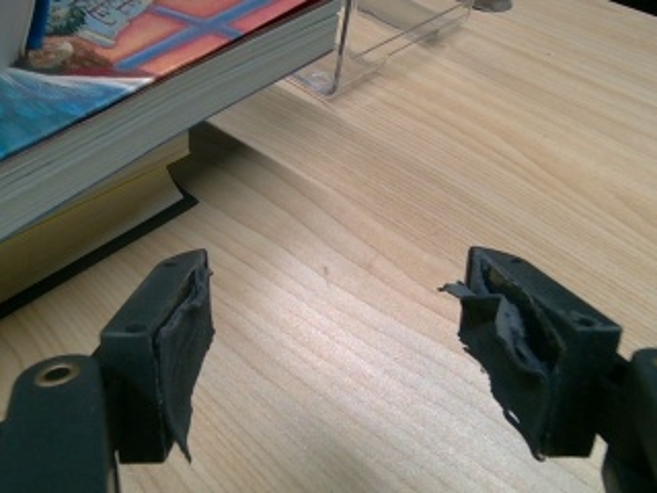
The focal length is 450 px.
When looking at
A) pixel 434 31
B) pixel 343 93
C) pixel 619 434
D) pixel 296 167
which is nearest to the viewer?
pixel 619 434

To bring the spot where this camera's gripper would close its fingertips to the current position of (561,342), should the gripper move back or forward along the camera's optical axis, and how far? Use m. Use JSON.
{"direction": "back", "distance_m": 0.042}

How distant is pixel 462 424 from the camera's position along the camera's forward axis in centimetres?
14.5

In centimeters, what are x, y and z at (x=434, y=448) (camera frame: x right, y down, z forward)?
(3.2, 6.2, 13.9)

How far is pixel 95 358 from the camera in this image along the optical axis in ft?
0.209

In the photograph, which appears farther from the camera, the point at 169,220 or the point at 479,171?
the point at 479,171

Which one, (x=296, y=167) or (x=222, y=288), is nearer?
(x=222, y=288)

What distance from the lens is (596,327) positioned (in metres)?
0.068

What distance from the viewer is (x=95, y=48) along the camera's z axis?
118 millimetres

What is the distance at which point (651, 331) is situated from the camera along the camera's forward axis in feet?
0.580

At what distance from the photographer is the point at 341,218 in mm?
192

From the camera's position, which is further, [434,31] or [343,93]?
[434,31]

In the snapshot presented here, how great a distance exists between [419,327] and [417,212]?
0.058 m

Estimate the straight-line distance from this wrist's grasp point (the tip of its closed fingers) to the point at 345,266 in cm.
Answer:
6.5

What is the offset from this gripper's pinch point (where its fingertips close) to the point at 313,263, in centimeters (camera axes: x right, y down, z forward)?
(-0.8, 0.0, 6.3)

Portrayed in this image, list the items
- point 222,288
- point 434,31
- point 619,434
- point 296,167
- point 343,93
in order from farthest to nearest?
1. point 434,31
2. point 343,93
3. point 296,167
4. point 222,288
5. point 619,434

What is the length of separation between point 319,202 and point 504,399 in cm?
12.8

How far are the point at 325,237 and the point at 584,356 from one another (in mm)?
124

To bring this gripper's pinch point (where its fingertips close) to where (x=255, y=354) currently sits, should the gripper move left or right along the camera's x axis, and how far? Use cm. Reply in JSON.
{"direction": "left", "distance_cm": 2.7}

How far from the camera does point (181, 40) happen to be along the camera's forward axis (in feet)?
0.413

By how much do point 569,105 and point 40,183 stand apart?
27.9cm

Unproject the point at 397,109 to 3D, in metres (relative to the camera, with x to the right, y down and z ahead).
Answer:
(0.037, -0.075, 0.247)

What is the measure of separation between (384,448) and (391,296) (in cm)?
5.5

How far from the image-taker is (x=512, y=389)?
0.080 metres

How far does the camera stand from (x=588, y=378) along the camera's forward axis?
0.230ft

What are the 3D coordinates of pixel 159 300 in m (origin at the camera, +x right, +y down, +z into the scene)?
(-0.029, 0.009, 0.074)
